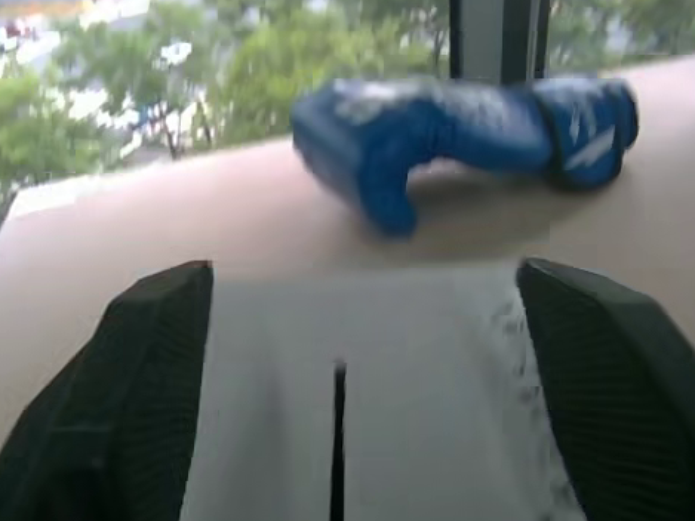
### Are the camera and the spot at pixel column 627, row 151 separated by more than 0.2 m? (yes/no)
yes

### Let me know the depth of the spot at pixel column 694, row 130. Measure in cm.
46.8 cm.

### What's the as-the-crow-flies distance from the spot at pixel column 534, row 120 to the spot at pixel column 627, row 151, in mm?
The distance is about 105 mm.

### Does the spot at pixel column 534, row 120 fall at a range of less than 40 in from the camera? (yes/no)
yes

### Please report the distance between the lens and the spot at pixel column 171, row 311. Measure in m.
The camera is 0.078 m from the spot at pixel column 171, row 311.

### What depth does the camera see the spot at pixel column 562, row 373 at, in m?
Estimated at 0.089 m.

